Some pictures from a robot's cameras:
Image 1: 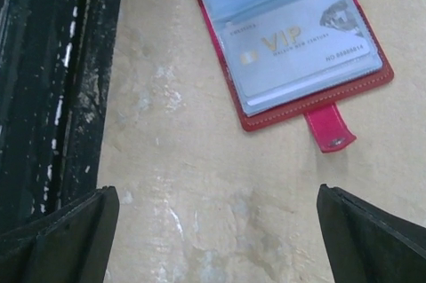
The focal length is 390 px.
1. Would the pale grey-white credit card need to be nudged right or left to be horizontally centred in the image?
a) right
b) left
b)
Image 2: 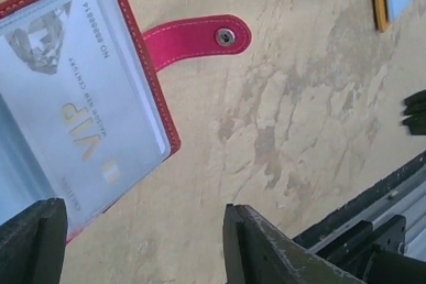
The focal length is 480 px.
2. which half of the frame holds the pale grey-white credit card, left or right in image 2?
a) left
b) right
a)
